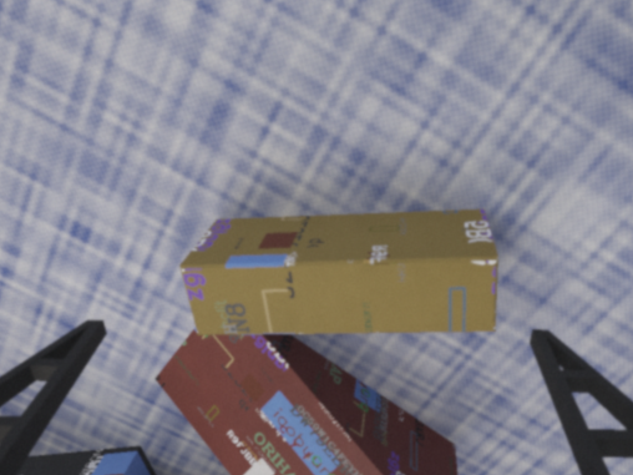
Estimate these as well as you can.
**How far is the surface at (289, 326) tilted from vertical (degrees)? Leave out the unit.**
90

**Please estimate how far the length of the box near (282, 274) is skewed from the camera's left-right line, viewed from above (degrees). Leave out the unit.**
7

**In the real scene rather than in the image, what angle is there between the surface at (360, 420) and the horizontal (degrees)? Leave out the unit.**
90

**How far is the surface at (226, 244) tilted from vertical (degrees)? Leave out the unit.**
0

